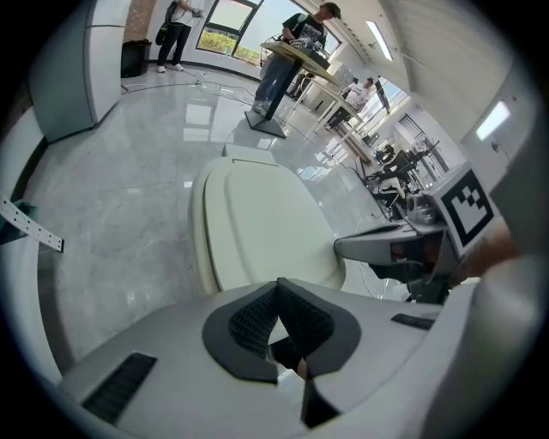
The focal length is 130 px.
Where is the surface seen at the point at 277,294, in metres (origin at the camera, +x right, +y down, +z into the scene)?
(-0.003, 0.062, 0.103)

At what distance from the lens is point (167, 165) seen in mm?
549

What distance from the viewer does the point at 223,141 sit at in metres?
0.813

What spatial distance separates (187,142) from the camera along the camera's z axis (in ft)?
2.176

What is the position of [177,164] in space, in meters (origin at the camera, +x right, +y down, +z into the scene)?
(-0.570, -0.315, 0.579)

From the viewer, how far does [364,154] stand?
3123mm

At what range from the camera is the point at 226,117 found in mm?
964

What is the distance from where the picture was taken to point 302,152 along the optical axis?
126.3 centimetres

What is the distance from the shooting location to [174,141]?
0.617 m

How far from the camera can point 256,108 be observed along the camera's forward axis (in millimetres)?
1210

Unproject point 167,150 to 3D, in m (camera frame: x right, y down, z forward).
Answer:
(-0.665, -0.418, 0.575)

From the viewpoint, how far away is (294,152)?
3.875ft
